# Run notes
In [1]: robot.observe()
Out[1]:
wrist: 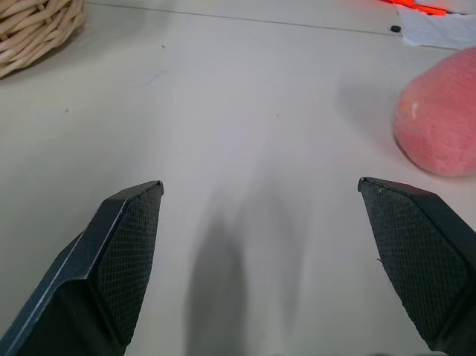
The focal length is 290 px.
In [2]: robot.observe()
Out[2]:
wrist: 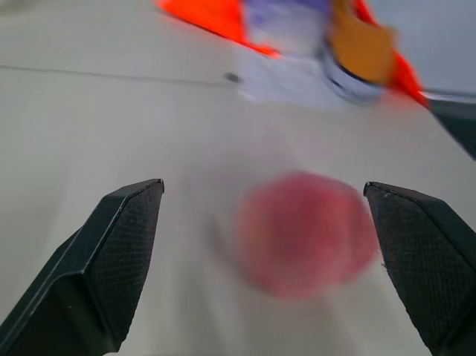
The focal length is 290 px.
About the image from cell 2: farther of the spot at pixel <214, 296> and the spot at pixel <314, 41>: the spot at pixel <314, 41>
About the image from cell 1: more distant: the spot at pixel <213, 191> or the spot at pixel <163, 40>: the spot at pixel <163, 40>
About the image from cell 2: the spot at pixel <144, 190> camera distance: 86mm
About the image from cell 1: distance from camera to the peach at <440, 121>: 153mm
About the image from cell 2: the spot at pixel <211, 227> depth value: 172mm
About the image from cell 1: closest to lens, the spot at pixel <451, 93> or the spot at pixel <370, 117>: the spot at pixel <451, 93>
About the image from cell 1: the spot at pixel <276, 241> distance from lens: 139mm
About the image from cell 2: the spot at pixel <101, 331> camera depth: 65mm
